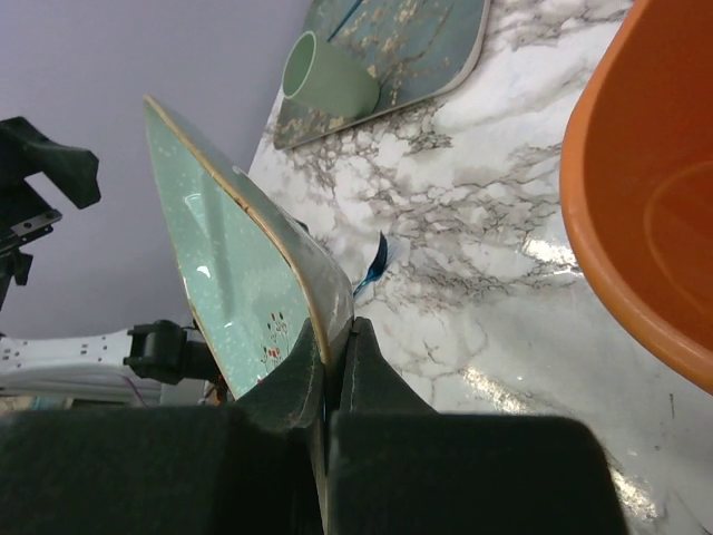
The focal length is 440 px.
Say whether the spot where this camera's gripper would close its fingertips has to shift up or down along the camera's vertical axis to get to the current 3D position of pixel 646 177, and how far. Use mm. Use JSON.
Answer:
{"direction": "up", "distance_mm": 53}

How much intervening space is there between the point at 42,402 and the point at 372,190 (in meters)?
0.802

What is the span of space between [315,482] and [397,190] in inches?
17.36

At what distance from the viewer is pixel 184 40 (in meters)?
0.793

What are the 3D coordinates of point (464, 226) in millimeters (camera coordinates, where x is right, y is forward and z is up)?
(95, 397, 39)

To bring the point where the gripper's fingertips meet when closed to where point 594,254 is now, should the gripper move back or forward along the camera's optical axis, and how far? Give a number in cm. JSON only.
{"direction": "back", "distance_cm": 2.3}

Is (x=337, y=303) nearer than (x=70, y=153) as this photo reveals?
Yes

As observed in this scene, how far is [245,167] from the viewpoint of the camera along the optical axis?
0.931 m

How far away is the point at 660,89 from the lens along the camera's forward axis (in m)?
0.147

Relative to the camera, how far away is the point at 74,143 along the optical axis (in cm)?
77.1

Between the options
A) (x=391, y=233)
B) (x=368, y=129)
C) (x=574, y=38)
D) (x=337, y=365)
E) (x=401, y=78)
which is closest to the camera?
(x=337, y=365)

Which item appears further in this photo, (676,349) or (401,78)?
(401,78)

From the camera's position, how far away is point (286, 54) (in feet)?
2.904

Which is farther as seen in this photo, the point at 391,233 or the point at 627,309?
the point at 391,233

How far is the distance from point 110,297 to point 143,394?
0.236 metres

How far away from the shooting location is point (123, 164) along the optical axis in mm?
821

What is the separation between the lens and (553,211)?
12.98 inches

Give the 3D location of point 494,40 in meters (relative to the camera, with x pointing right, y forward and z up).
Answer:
(0.131, 0.423, 0.223)

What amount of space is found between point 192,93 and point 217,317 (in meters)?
0.738

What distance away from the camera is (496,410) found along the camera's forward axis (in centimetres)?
32.8

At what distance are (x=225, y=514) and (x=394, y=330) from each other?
403 mm

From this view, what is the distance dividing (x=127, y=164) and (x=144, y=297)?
0.284 metres

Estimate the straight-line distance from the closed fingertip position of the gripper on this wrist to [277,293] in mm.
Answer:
39

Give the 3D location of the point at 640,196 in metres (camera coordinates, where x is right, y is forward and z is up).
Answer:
(0.099, 0.153, 0.026)

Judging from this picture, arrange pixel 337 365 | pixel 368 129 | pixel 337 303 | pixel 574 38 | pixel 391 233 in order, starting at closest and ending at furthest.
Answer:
1. pixel 337 365
2. pixel 337 303
3. pixel 574 38
4. pixel 391 233
5. pixel 368 129

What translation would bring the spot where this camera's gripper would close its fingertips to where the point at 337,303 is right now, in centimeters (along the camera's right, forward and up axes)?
(-0.1, -2.1, 1.0)

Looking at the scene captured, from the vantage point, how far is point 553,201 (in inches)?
13.06
